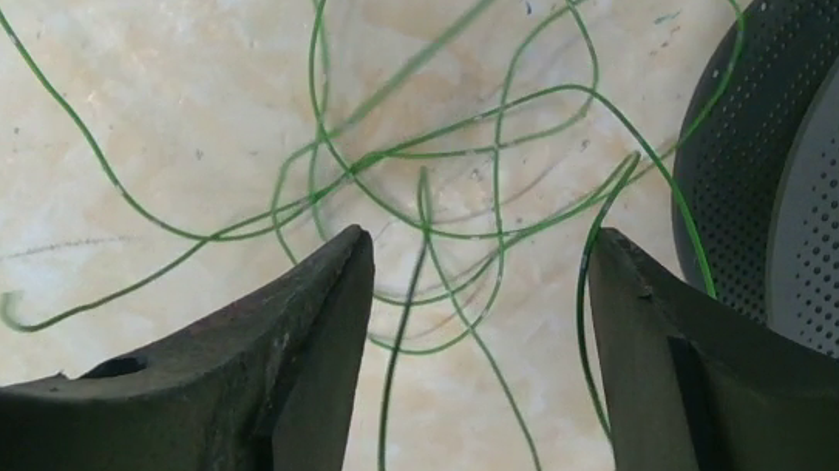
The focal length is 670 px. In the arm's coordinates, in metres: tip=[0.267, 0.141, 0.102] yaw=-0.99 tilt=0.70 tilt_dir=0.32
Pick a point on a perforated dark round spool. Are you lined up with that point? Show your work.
Perforated dark round spool: at (816, 3)
Spot straight below the gripper: (432, 156)
Error right in the picture ≈ 0.143 m
Error up in the picture ≈ 0.054 m
Picture right, in the arm's axes = (cos(yaw), sin(yaw)) = (cos(-0.99), sin(-0.99)) = (0.549, -0.836)
Picture up, in the arm's axes = (-sin(yaw), cos(yaw)) = (0.836, 0.549)
Move = error right × picture right + error up × picture up = 0.143 × (0.549, -0.836) + 0.054 × (0.836, 0.549) = (0.124, -0.090) m
Target = tip + move = (0.267, 0.141) + (0.124, -0.090) = (0.391, 0.051) m
Length of the move = √(0.124² + (-0.090)²) = 0.153 m
Lined up (within 0.02 m)? 0.153 ≥ 0.02, so no
